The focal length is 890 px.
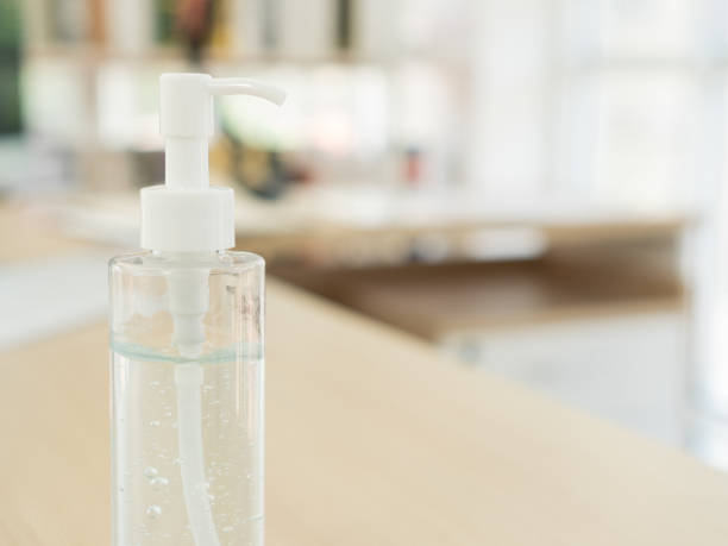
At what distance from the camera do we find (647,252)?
2004 mm

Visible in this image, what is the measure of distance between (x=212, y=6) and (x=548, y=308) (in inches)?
61.7

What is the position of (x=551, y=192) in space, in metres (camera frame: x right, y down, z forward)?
(0.52, -0.22, 2.45)

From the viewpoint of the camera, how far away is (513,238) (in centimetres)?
368

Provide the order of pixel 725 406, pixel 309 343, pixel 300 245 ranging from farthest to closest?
pixel 725 406
pixel 300 245
pixel 309 343

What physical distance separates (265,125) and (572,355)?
166 cm

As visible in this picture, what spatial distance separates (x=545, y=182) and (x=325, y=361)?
300 centimetres

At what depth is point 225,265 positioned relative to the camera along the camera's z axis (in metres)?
0.32

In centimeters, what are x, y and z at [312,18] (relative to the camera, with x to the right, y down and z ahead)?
(-17, -82, 286)

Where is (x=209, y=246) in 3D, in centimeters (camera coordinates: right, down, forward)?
(-5, -1, 31)

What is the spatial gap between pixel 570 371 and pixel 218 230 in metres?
1.49

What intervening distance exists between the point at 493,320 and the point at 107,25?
1.68 m

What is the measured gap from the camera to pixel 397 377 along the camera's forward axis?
0.61 meters

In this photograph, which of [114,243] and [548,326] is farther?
[548,326]

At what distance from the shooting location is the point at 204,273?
1.02ft

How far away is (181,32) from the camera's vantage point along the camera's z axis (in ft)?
8.89

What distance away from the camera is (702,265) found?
2.82 m

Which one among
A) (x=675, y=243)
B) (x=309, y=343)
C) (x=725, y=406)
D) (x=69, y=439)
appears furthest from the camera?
(x=725, y=406)

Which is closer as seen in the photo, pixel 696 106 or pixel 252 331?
pixel 252 331

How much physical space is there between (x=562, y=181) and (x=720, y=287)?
85 cm

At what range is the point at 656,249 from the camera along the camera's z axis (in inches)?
78.1

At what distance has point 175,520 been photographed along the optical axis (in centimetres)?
31

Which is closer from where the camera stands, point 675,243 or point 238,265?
point 238,265
